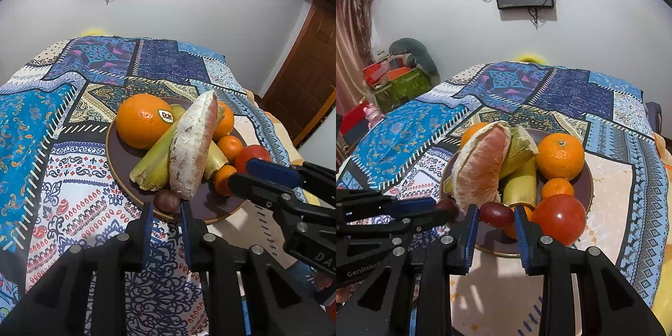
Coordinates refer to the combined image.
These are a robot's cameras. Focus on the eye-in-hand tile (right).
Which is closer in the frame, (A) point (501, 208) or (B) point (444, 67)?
(A) point (501, 208)

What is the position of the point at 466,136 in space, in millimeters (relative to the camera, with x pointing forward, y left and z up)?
(202, 49, 41)

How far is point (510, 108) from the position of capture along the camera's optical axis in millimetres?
349

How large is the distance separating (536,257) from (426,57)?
1.620 metres

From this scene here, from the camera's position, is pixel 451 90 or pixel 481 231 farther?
pixel 451 90

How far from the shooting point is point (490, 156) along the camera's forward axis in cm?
13.7

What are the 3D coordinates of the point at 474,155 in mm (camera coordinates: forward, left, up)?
(134, 25, 11)

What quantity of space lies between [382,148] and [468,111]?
0.672 feet

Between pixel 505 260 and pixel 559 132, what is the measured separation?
238mm

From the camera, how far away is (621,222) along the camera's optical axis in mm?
151

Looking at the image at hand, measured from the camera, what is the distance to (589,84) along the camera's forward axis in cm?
37.1

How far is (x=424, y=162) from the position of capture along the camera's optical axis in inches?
9.88

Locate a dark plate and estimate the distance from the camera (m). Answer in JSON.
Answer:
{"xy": [587, 181], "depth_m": 0.178}

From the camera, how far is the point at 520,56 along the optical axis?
101.9 centimetres

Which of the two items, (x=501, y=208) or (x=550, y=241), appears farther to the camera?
(x=501, y=208)

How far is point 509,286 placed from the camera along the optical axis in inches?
4.88

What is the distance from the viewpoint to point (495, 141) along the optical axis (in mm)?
135

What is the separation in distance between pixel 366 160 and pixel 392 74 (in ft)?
3.993
